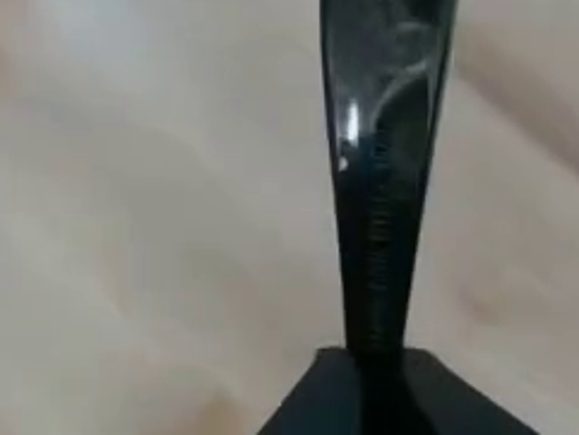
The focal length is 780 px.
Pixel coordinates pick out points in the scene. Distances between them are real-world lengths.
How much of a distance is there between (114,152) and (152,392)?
5.7cm

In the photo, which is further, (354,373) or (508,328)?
(508,328)

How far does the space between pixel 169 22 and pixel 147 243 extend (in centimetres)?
5.1

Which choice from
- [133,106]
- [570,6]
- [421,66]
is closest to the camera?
[421,66]

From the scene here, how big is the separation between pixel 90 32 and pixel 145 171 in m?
0.036

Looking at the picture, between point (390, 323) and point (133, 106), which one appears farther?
point (133, 106)

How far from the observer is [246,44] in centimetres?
17.8

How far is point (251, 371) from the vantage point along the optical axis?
17.7cm

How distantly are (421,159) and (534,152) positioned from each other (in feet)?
0.253

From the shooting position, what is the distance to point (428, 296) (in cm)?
16.8

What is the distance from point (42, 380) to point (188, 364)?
0.125 ft

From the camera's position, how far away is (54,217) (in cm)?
19.0

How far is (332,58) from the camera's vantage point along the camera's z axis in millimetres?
93

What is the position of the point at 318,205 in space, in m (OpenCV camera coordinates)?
(0.006, -0.003, 0.174)

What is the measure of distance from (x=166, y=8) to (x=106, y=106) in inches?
1.05

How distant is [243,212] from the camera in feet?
0.585

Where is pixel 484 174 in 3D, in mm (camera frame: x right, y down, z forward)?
(41, -9, 165)

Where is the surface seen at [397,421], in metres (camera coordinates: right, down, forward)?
(0.013, 0.025, 0.093)

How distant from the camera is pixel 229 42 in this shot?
0.179 meters

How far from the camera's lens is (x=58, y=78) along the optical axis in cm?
19.0

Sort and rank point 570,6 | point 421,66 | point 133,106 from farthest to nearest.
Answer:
point 133,106, point 570,6, point 421,66

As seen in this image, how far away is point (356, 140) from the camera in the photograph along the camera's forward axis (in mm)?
94
